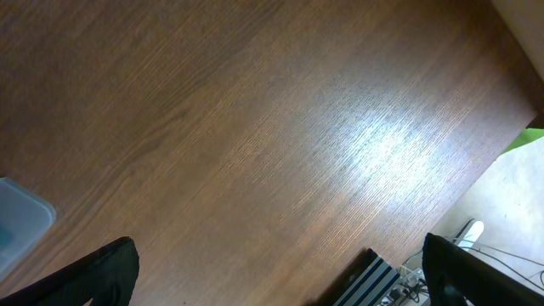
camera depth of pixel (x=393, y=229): 410 mm
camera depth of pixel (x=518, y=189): 1343 mm
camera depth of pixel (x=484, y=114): 402 mm
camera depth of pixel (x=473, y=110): 398 mm
